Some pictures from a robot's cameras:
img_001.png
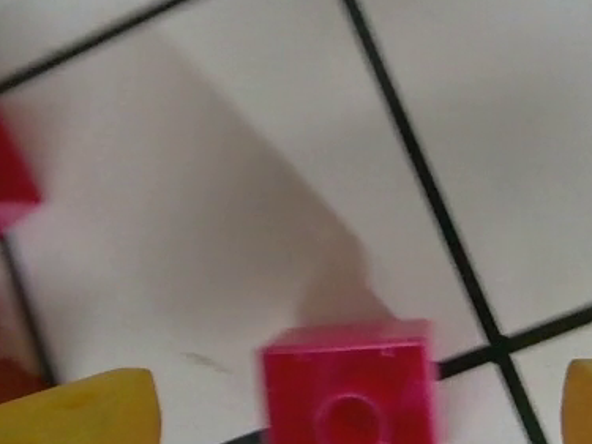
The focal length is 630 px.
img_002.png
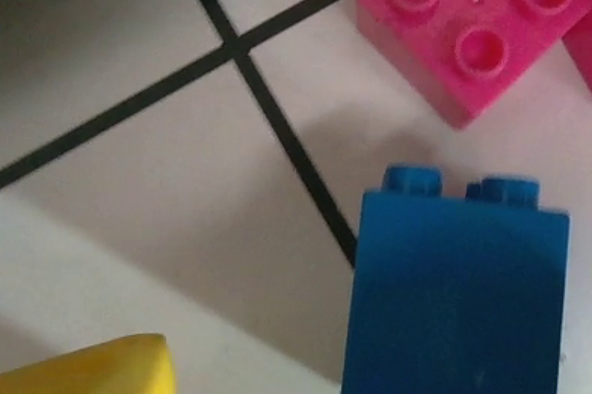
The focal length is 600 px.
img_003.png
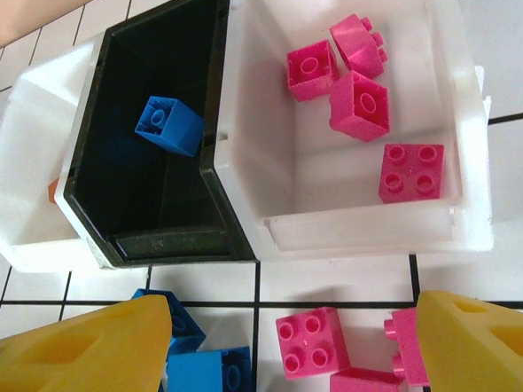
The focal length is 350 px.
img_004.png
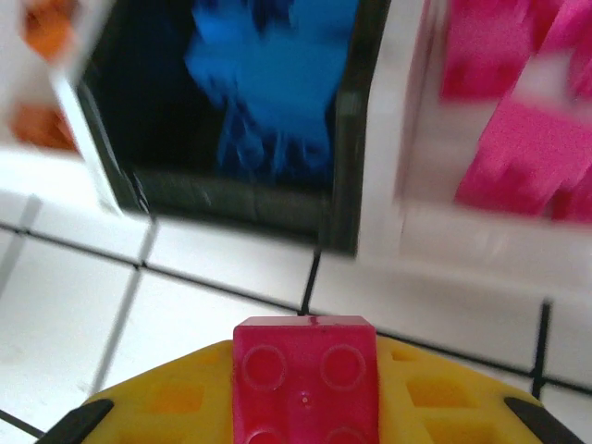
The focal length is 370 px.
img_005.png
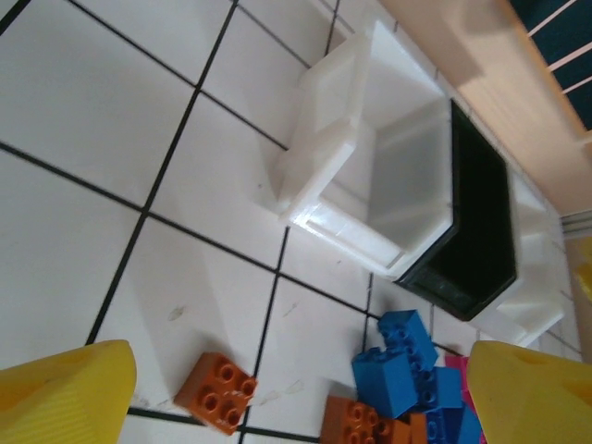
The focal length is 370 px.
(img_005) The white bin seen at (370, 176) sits 29 centimeters from the gripper's fingertips.
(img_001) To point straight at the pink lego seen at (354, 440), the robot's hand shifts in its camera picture down.
